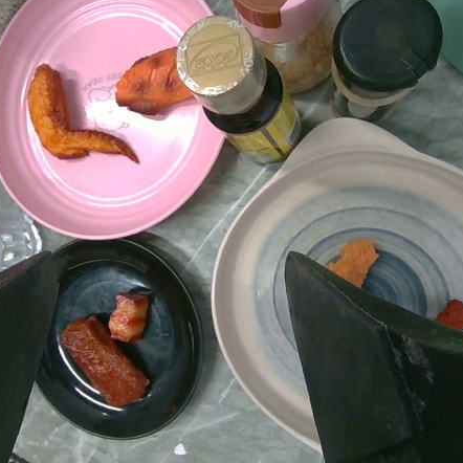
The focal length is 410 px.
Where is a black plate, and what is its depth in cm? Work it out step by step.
Position in the image: (96, 269)
Edges: (110, 436), (136, 243)
Apparent size = √((136 - 110)² + (436 - 243)²) = 195 px
True size ≈ 14.6 cm
Distance from the camera = focal length · true size / apparent size = 410 · 14.6 / 195 = 30.7 cm
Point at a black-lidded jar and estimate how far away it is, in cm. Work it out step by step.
Position in the image: (388, 39)
Edges: (334, 53), (438, 57)
Apparent size = √((438 - 334)² + (57 - 53)²) = 104 px
True size ≈ 4.0 cm
Distance from the camera = focal length · true size / apparent size = 410 · 4.0 / 104 = 15.8 cm
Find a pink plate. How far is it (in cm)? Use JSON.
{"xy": [108, 13], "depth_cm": 31.1}
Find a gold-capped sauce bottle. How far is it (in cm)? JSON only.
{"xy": [238, 88], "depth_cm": 13.9}
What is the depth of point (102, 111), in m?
0.317
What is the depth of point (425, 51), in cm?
16.0
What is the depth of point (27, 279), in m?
0.120
